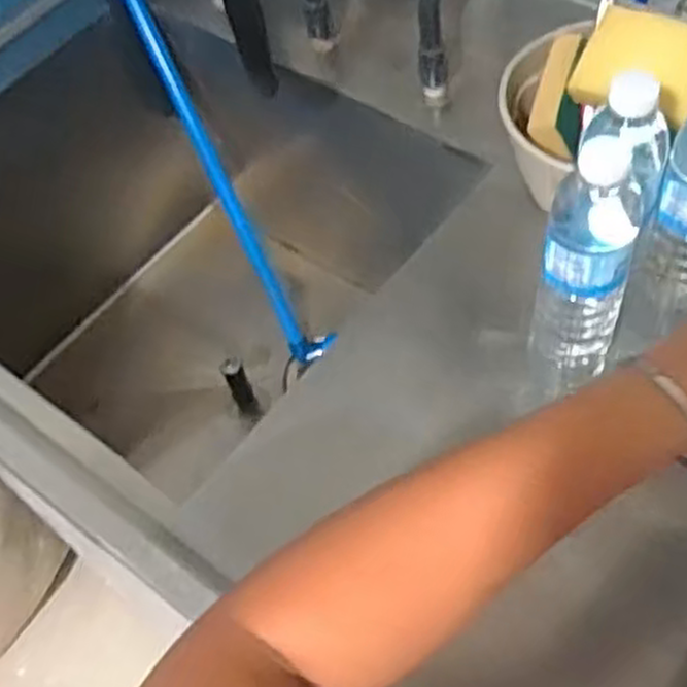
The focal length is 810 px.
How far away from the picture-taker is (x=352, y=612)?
324 millimetres

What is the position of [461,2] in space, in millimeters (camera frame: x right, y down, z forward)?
(118, -335, 822)

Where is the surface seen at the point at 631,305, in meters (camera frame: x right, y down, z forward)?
(0.217, -0.028, 0.599)

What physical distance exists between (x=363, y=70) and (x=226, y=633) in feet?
2.29

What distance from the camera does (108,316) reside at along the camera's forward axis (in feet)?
3.65

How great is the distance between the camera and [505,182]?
2.391 feet

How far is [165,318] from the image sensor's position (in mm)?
1111

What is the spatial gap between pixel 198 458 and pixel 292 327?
0.707 ft

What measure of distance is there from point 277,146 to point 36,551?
716 mm

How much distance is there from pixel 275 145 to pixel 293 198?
73 mm

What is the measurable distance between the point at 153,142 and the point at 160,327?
23.6 centimetres

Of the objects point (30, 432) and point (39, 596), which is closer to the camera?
point (30, 432)

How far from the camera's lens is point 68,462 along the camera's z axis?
630 millimetres

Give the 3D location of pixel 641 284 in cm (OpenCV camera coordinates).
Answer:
(22.1, -4.3, 59.2)

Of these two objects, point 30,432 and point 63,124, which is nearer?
point 30,432

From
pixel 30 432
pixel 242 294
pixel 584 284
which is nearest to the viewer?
pixel 584 284

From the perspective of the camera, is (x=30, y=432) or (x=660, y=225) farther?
(x=30, y=432)

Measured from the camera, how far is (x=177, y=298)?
3.684 ft

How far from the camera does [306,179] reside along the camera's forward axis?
3.768ft

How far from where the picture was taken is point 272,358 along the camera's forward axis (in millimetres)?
1063

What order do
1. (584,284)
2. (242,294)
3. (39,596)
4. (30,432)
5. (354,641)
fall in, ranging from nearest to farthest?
(354,641), (584,284), (30,432), (242,294), (39,596)

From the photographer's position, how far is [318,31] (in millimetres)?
867

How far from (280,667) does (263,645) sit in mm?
13
